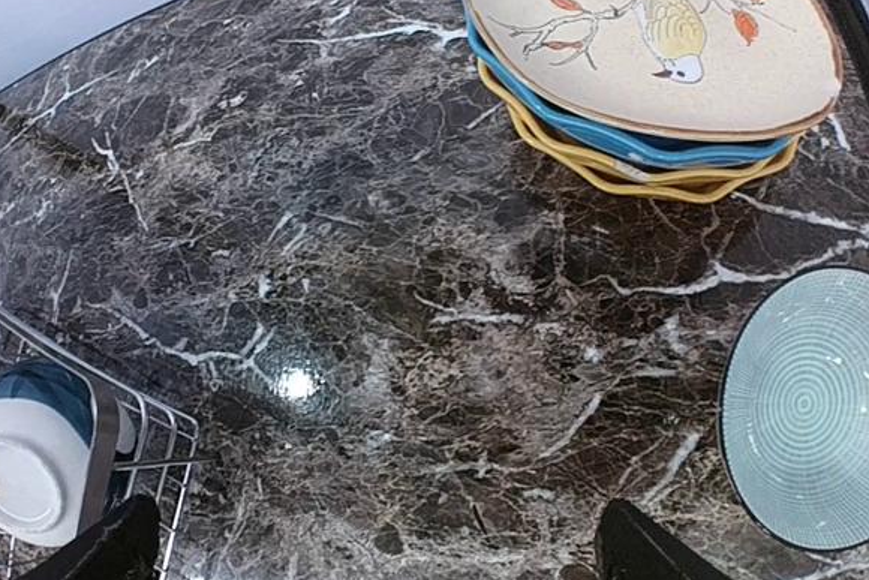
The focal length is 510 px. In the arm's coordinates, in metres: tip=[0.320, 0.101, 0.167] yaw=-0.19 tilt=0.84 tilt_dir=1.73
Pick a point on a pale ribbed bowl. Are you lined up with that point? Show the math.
Pale ribbed bowl: pixel (803, 411)
Where the gripper would land if lowered straight down: (497, 480)
Gap right in the picture: about 0.152 m
Gap up in the picture: about 0.016 m
Picture right, in the arm's axes = (cos(yaw), sin(yaw)) = (cos(-0.19), sin(-0.19)) = (0.982, -0.189)
Picture up, in the arm's axes = (-sin(yaw), cos(yaw)) = (0.189, 0.982)
Move = gap right * picture right + gap up * picture up = 0.152 * (0.982, -0.189) + 0.016 * (0.189, 0.982) = (0.152, -0.013) m
Target = tip + move = (0.320, 0.101) + (0.152, -0.013) = (0.472, 0.088) m
Length of the move = sqrt(0.152^2 + (-0.013)^2) = 0.153 m
Lined up (within 0.02 m)? 0.153 >= 0.02, so no
